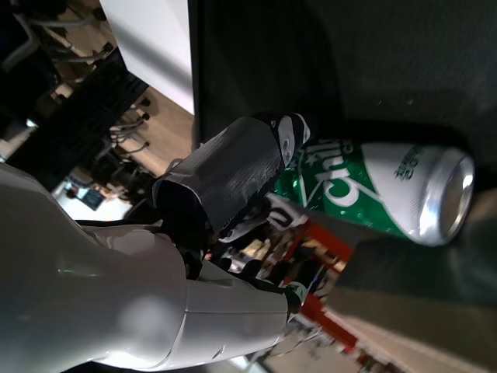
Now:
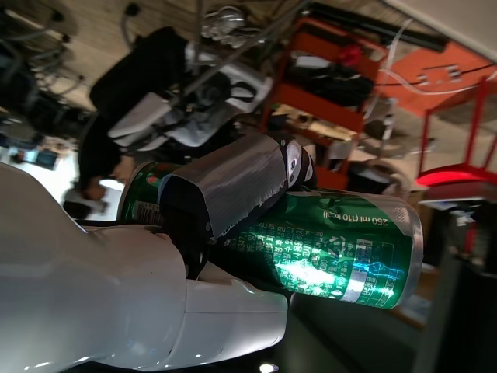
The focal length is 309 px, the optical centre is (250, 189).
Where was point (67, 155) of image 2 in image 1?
[112, 198]
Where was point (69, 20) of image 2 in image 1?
[153, 106]
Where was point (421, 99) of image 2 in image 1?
hidden
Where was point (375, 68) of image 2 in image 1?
hidden
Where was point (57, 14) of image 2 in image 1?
[145, 100]
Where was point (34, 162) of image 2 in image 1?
[82, 199]
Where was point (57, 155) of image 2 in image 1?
[104, 198]
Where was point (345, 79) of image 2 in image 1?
hidden
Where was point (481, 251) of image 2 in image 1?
out of view
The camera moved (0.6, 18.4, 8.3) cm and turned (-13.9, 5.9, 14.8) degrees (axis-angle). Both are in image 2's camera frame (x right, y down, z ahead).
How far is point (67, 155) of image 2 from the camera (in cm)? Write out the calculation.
Match in image 1: (112, 198)
Lens distortion: small
With the camera's turn undone = (112, 198) rotated by (13.9, -5.9, -14.8) degrees = (68, 163)
Shift in y = 163 - 155 = 8 px, too small to triangulate
Estimated depth ~ 555.6 cm
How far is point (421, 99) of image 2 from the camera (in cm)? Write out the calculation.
Match in image 1: hidden, so can't triangulate
Estimated depth ~ 175.3 cm
